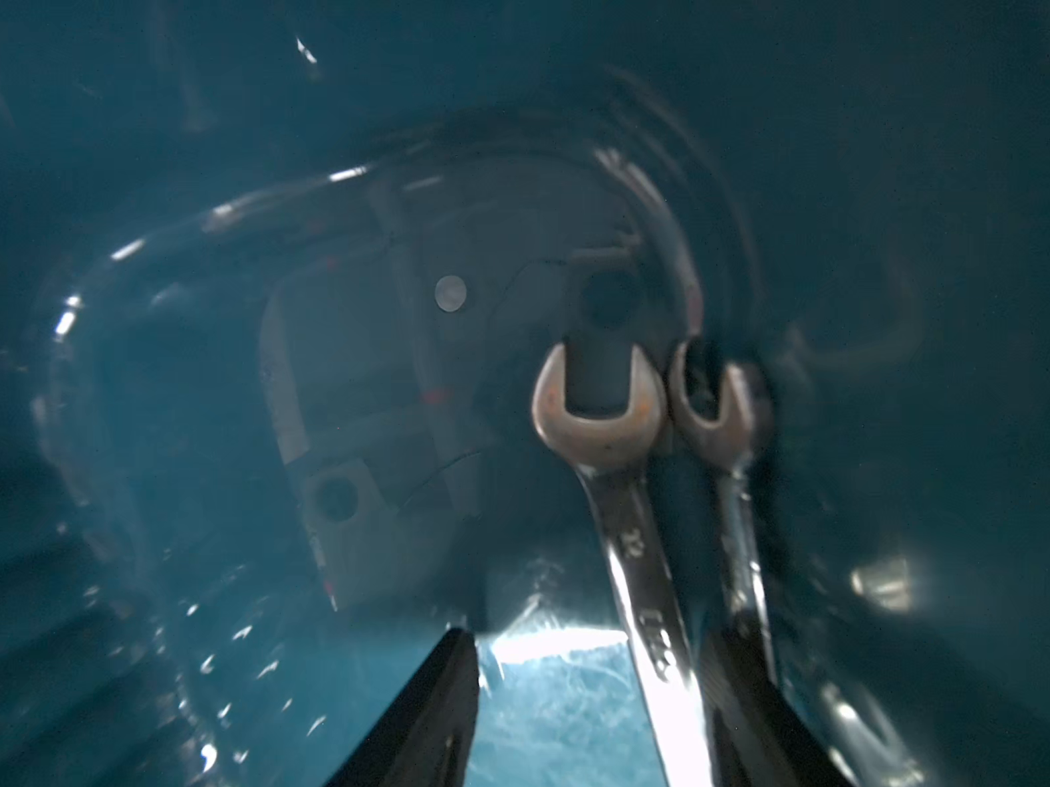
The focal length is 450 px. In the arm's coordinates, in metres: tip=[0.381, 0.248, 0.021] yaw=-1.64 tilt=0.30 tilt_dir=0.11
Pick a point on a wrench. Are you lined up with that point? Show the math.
Wrench: at (606, 447)
Where the gripper would land: (584, 648)
Gap right in the picture ≈ 0.004 m
Gap up in the picture ≈ 0.042 m
Picture right, in the arm's axes = (cos(yaw), sin(yaw)) = (cos(-1.64), sin(-1.64)) = (-0.069, -0.998)
Picture up, in the arm's axes = (-sin(yaw), cos(yaw)) = (0.998, -0.069)
Move = gap right × picture right + gap up × picture up = 0.004 × (-0.069, -0.998) + 0.042 × (0.998, -0.069) = (0.042, -0.007) m
Target = tip + move = (0.381, 0.248) + (0.042, -0.007) = (0.423, 0.241) m
Length of the move = √(0.042² + (-0.007)²) = 0.043 m
Lined up (within 0.02 m)? 0.043 ≥ 0.02, so no
